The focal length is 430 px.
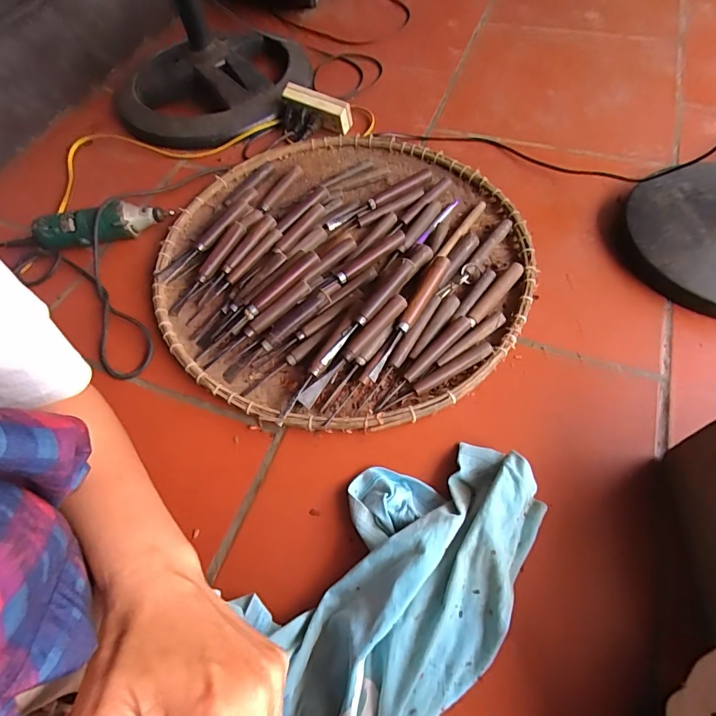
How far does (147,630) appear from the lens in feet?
0.63

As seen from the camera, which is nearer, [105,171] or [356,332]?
[356,332]

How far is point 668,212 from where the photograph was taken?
0.58 m

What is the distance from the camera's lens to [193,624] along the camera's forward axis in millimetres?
199

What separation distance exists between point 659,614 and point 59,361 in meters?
0.53

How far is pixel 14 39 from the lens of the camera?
0.79 metres

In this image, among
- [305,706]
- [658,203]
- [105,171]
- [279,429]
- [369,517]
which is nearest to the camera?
[305,706]

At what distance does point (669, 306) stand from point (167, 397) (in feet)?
2.16

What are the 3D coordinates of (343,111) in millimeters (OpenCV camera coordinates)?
(-26, -432, 750)

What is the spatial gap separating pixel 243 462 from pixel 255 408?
0.210 feet

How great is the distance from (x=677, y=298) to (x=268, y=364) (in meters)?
0.54

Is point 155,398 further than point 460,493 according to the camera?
Yes

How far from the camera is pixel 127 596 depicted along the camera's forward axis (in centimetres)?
20.7

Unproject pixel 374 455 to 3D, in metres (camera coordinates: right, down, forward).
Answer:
(0.018, 0.110, 0.483)

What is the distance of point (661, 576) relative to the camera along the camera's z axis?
0.41 metres

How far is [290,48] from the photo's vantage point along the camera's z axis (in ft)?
3.05

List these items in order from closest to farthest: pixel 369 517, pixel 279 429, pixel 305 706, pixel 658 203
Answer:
pixel 305 706
pixel 369 517
pixel 279 429
pixel 658 203

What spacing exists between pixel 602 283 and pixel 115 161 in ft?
2.93

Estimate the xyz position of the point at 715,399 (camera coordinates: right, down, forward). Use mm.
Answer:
(416, 48, 498)

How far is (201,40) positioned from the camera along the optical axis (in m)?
0.84

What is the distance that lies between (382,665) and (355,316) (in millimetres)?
353

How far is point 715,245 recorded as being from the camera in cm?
55.2

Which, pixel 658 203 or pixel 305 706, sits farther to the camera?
pixel 658 203
